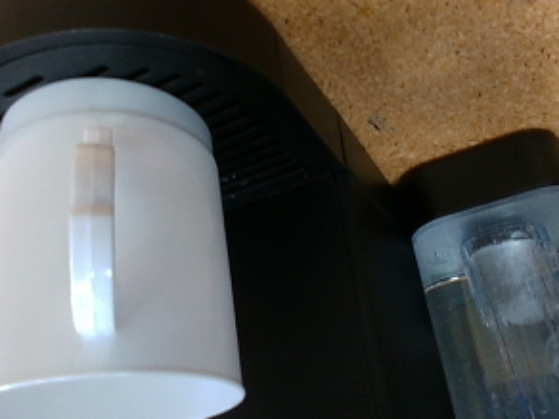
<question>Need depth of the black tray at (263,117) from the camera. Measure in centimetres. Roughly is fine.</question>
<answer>Its depth is about 19 centimetres.</answer>
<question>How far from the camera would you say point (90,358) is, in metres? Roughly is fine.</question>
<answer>It's about 0.12 metres away.</answer>
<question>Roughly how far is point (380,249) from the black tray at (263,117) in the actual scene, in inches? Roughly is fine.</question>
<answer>Somewhere around 3 inches.</answer>
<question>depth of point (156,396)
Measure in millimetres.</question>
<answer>Maybe 140 millimetres.</answer>
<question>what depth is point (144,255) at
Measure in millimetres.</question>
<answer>About 137 millimetres.</answer>
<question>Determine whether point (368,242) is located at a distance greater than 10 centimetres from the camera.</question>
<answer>Yep</answer>
